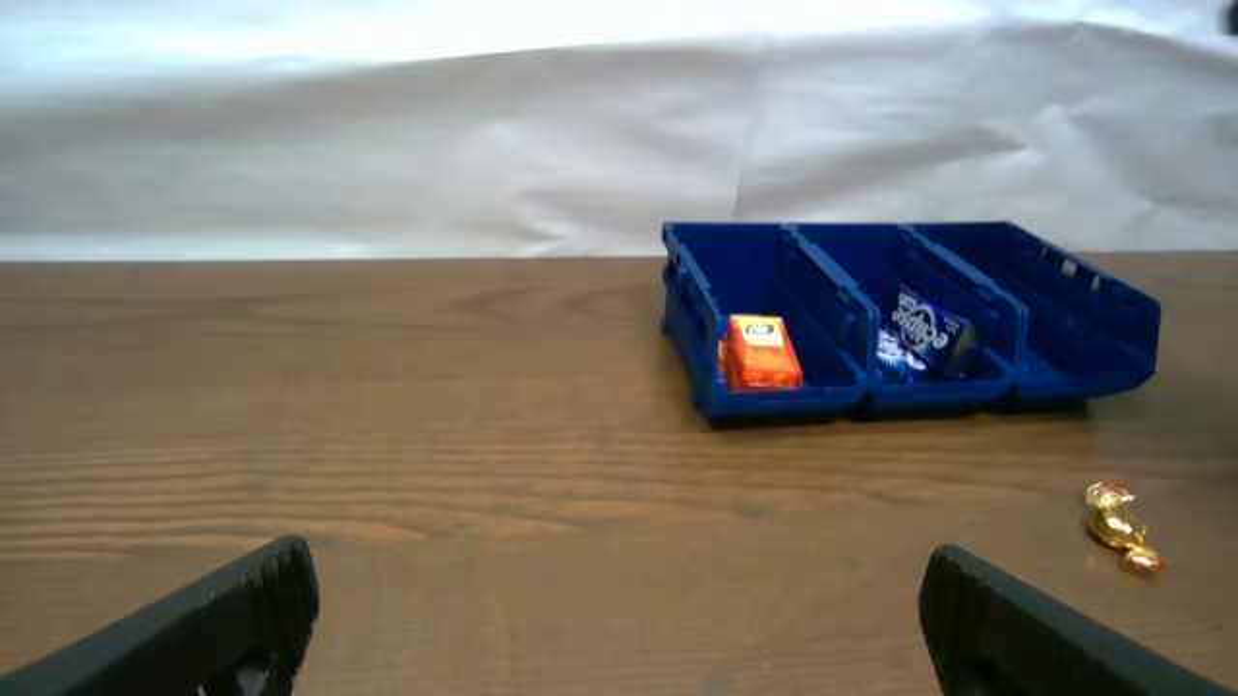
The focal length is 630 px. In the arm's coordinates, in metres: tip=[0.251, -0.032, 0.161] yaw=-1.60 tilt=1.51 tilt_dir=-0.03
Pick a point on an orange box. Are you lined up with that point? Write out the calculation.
Orange box: at (759, 360)
Going straight down, the gripper lands: below the picture
Offset right in the picture ≈ 0.085 m
Offset up in the picture ≈ 0.274 m
Picture right, in the arm's axes = (cos(yaw), sin(yaw)) = (cos(-1.60), sin(-1.60)) = (-0.029, -1.000)
Picture up, in the arm's axes = (-sin(yaw), cos(yaw)) = (1.000, -0.029)
Move = offset right * picture right + offset up * picture up = 0.085 * (-0.029, -1.000) + 0.274 * (1.000, -0.029) = (0.272, -0.093) m
New position = tip + move = (0.251, -0.032) + (0.272, -0.093) = (0.523, -0.125) m
Distance to move = sqrt(0.272^2 + (-0.093)^2) = 0.287 m
Lined up (within 0.02 m)? 0.287 >= 0.02, so no
